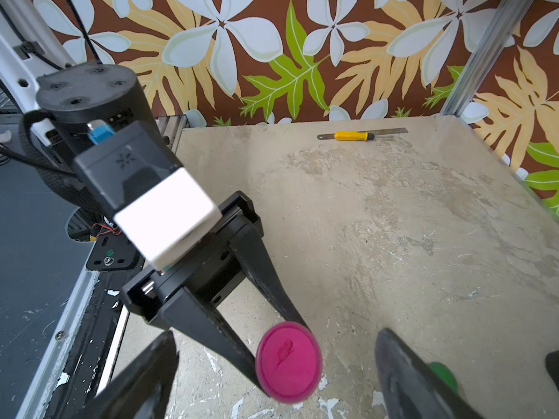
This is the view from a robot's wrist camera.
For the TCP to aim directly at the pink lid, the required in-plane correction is 0 in to the right and 1 in down.
